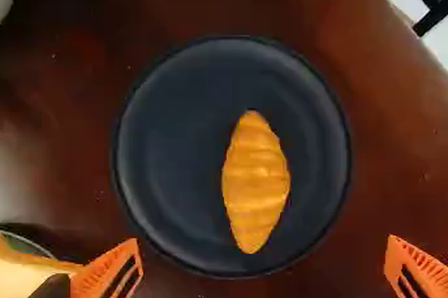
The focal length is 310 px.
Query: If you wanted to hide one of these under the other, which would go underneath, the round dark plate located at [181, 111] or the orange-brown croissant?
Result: the orange-brown croissant
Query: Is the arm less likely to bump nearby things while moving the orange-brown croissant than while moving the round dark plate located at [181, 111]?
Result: yes
